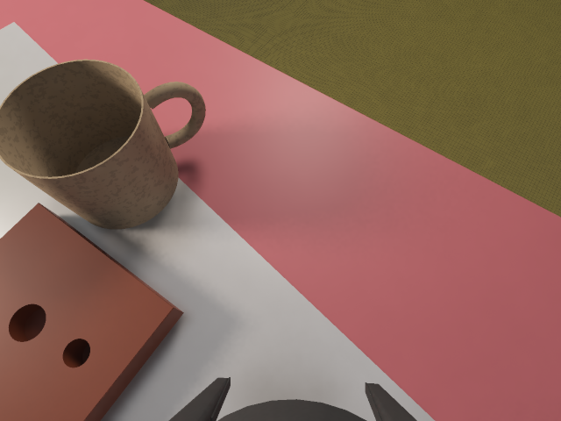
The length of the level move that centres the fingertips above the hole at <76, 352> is 5 inches.
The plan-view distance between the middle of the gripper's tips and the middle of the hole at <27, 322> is 6 inches.
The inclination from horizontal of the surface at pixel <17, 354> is 0°.
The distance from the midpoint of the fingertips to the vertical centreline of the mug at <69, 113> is 8 inches.
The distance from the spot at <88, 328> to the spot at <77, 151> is 5 inches.
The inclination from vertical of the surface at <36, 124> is 1°.
